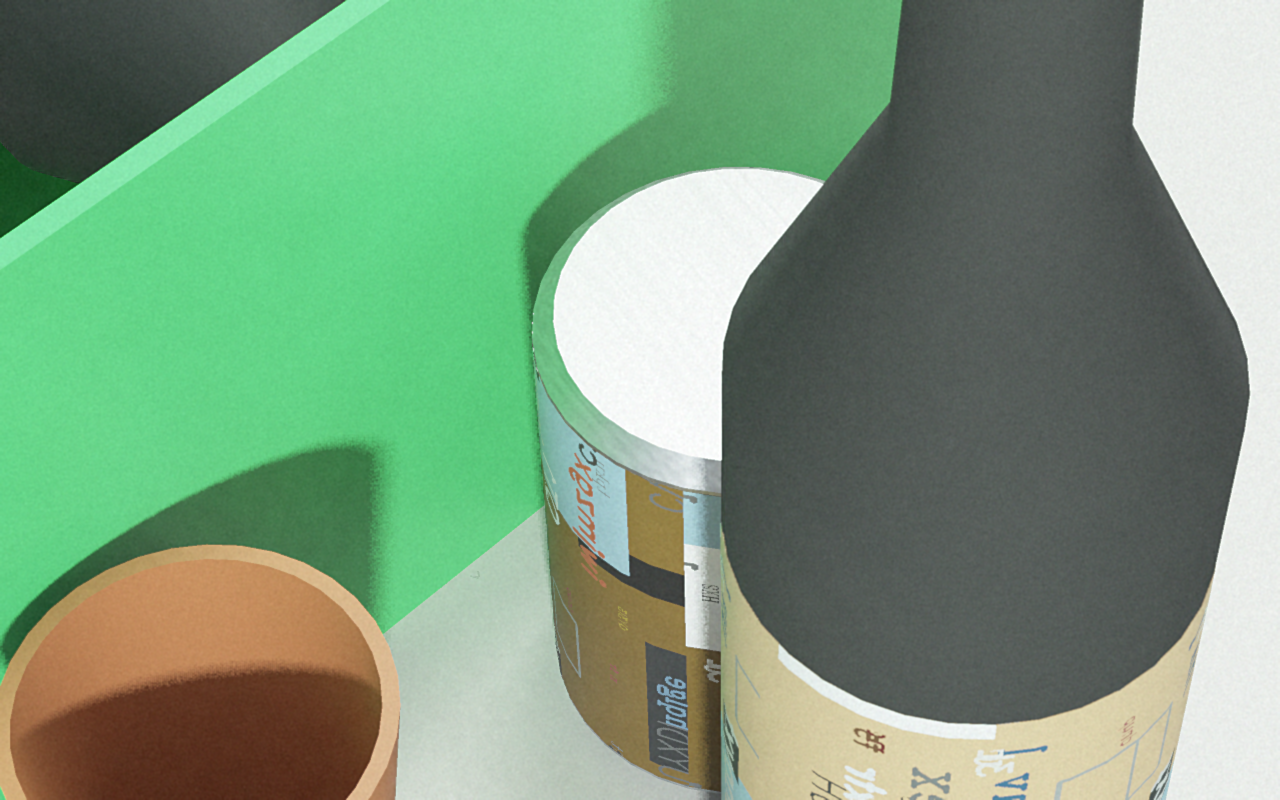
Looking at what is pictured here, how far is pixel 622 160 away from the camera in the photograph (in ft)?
2.03

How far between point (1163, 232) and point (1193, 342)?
0.060 ft

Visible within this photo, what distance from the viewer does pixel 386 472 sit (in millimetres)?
622

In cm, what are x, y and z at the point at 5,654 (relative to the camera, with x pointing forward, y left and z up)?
(56.3, 11.1, -4.5)

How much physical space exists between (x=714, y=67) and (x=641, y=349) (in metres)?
0.08

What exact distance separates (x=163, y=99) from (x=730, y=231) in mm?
133

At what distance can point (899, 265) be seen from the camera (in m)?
0.42

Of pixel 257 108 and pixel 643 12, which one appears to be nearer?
pixel 257 108

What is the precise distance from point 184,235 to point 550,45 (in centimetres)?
8.4

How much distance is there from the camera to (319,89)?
0.53 metres

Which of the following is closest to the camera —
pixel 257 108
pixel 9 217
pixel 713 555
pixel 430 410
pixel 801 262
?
pixel 801 262

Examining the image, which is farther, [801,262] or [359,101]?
[359,101]

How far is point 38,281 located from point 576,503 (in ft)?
0.38

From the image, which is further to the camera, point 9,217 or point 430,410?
point 9,217

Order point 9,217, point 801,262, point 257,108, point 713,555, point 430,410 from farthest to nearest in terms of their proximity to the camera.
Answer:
point 9,217 > point 430,410 > point 713,555 > point 257,108 > point 801,262

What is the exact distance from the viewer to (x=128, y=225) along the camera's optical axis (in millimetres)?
516

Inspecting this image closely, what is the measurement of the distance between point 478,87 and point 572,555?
0.294 ft

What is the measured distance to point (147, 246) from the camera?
523mm

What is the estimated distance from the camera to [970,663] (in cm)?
45.6

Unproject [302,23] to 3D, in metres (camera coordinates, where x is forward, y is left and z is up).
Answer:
(0.651, 0.068, 0.076)

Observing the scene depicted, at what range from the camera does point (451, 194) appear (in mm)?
581

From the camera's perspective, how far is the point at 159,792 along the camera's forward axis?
0.60 meters

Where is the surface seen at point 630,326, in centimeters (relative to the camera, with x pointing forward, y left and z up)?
(56.6, 0.2, 1.3)
